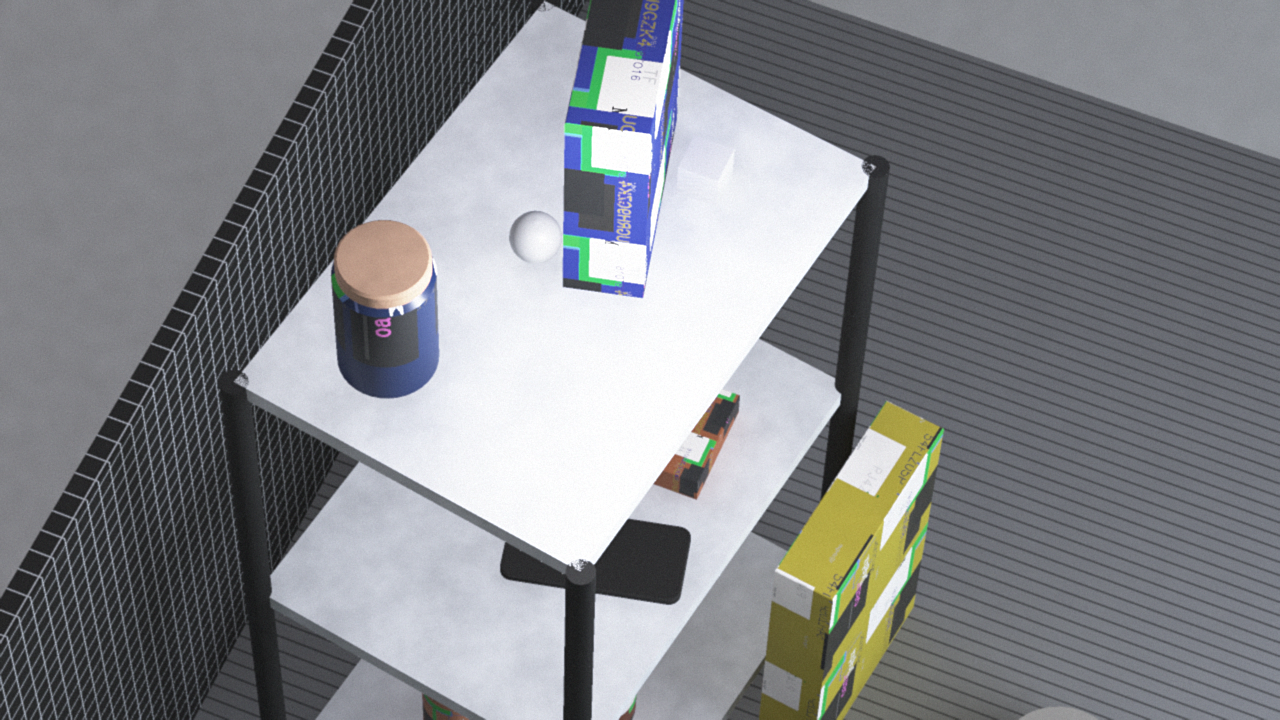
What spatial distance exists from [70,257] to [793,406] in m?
1.788

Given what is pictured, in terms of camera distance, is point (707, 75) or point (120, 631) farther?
point (707, 75)

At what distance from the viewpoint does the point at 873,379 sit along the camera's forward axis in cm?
357.1

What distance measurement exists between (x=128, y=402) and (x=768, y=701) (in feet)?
2.207

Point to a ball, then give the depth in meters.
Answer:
(535, 237), 2.835 meters

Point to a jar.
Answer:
(385, 309)

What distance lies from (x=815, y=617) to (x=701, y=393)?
1.264ft

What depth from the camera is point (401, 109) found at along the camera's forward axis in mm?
3319

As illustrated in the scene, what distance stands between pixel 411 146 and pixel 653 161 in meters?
0.680

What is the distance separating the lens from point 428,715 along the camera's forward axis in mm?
3263

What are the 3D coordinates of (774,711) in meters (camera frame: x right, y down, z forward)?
(0.116, 0.304, 3.291)

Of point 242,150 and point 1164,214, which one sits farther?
point 242,150

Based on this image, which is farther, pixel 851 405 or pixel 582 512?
pixel 851 405

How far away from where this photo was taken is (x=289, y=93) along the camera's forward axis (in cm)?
488.8

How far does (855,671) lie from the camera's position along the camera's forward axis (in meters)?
3.320

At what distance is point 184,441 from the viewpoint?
3.054 m

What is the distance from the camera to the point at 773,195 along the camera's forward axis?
9.536ft

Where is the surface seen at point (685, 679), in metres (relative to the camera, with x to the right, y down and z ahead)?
(0.040, 0.283, 3.371)

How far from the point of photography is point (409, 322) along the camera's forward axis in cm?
271.5
